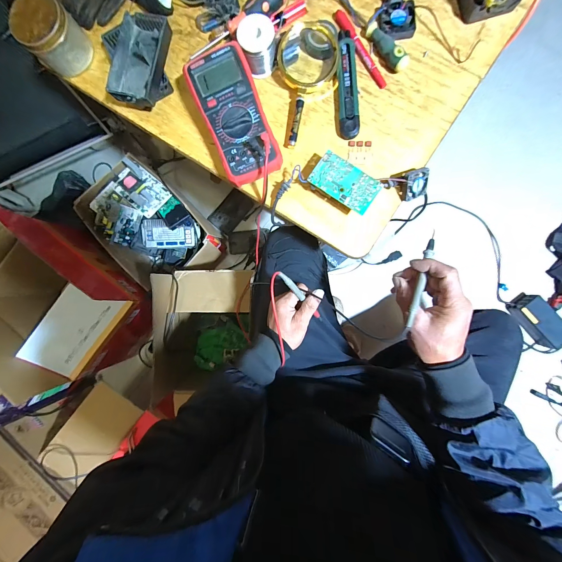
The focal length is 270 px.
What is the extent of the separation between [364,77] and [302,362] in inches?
19.18

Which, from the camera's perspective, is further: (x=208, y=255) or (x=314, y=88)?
(x=208, y=255)

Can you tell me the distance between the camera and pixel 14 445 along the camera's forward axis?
685 mm

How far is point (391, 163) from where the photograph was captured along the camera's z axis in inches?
15.91

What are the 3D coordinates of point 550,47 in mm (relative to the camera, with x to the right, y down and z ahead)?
(988, -854, 975)

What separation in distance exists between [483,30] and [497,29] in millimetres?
19

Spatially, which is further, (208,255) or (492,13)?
(208,255)

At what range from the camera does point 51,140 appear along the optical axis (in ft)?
2.45

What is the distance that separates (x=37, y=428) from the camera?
0.75 metres

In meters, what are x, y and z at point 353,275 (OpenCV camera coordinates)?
(0.299, -0.022, 1.095)

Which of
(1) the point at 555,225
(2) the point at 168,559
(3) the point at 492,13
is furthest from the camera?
(1) the point at 555,225

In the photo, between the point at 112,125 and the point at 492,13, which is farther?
the point at 112,125

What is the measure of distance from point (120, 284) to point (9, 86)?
50.8cm

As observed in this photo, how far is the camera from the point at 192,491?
247 mm

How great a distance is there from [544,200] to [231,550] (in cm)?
128.8

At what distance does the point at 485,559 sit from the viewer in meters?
0.20

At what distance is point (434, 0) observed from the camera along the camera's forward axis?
399 millimetres

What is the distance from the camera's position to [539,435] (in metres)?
0.88

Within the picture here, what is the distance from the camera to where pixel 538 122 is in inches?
37.11

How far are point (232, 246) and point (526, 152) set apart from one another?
113.8cm

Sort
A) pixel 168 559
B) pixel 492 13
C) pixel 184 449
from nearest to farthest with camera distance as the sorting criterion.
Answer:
pixel 168 559 → pixel 184 449 → pixel 492 13

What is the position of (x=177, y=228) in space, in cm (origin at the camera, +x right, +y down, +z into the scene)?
(-31.7, -16.1, 81.7)

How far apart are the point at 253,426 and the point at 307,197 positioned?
331 millimetres
